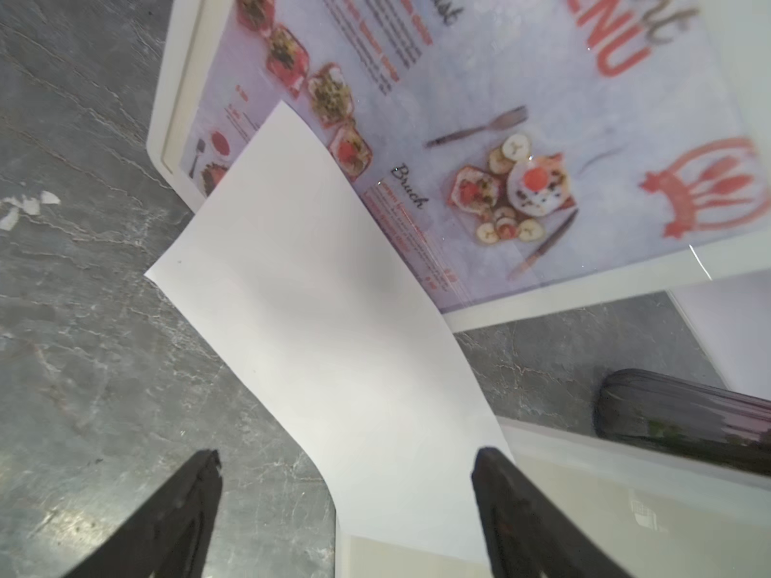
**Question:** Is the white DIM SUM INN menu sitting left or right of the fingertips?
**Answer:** right

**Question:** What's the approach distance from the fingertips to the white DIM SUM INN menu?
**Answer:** around 3.3 centimetres

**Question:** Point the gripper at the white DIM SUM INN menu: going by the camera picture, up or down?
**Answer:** up

